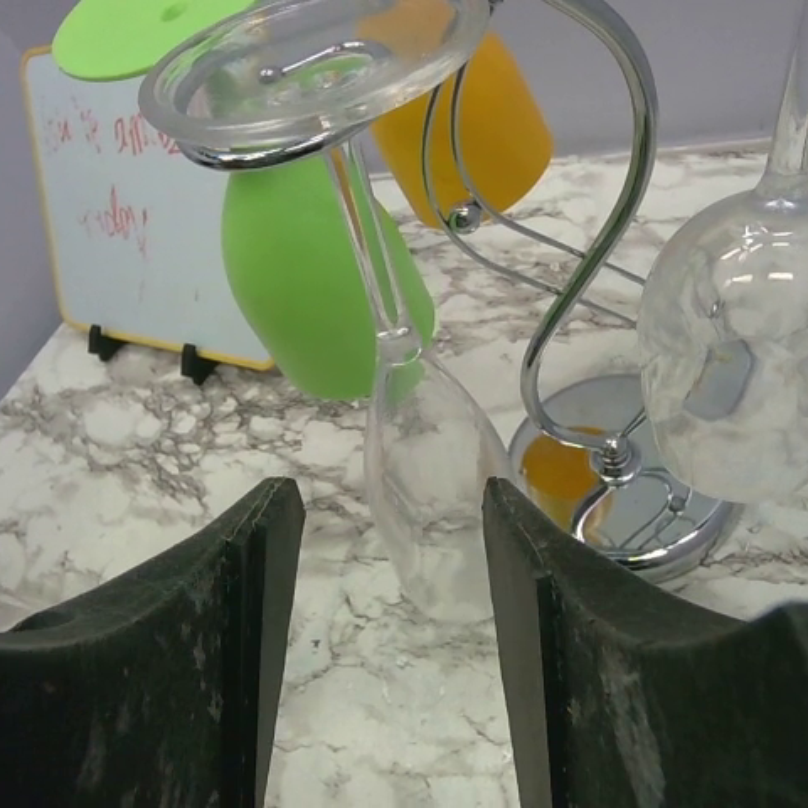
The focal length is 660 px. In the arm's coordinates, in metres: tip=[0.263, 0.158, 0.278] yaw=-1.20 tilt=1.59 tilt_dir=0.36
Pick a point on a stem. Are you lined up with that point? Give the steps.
Stem: pixel (792, 160)
Spot straight below the gripper: (578, 766)
Offset right in the image ≈ 0.109 m
Offset up in the image ≈ 0.068 m
Image right, in the arm's axes = (cos(yaw), sin(yaw)) = (cos(-1.20), sin(-1.20)) = (0.362, -0.932)
Image up, in the arm's axes = (-sin(yaw), cos(yaw)) = (0.932, 0.362)
Move = offset right * image right + offset up * image up = 0.109 * (0.362, -0.932) + 0.068 * (0.932, 0.362) = (0.103, -0.077) m
Goal = tip + move = (0.263, 0.158) + (0.103, -0.077) = (0.366, 0.081) m
Length of the move = sqrt(0.103^2 + (-0.077)^2) = 0.129 m
Lined up (within 0.02 m)? 0.129 >= 0.02, so no
